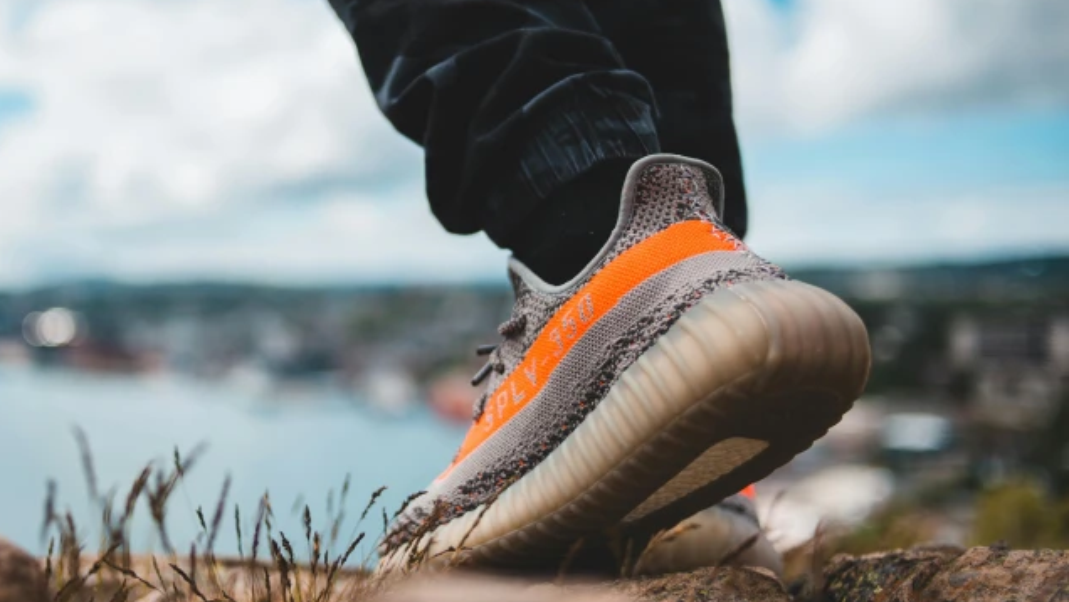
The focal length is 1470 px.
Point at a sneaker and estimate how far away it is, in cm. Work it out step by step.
Position in the image: (636, 387)
Edges: (387, 569), (784, 276)
Apparent span = √((784 − 387)² + (569 − 276)²) = 493 px
True span ≈ 23.1 cm
Distance from the camera = focal length × true span / apparent span = 1470 × 23.1 / 493 = 68.9 cm
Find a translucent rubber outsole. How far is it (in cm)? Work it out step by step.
Position in the image: (676, 426)
Edges: (384, 567), (858, 318)
Apparent span = √((858 − 384)² + (567 − 318)²) = 535 px
True span ≈ 24.1 cm
Distance from the camera = focal length × true span / apparent span = 1470 × 24.1 / 535 = 66.2 cm
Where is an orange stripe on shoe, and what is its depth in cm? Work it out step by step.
Position in the image: (590, 313)
Edges: (439, 478), (701, 219)
Apparent span = √((701 − 439)² + (478 − 219)²) = 368 px
True span ≈ 17.6 cm
Distance from the camera = focal length × true span / apparent span = 1470 × 17.6 / 368 = 70.3 cm
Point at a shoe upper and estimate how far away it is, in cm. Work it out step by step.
Position in the image: (589, 330)
Edges: (390, 549), (720, 175)
Apparent span = √((720 − 390)² + (549 − 175)²) = 499 px
True span ≈ 23.9 cm
Distance from the camera = focal length × true span / apparent span = 1470 × 23.9 / 499 = 70.4 cm
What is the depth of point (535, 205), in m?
0.71
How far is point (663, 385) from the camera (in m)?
0.65
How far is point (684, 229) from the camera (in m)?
0.70
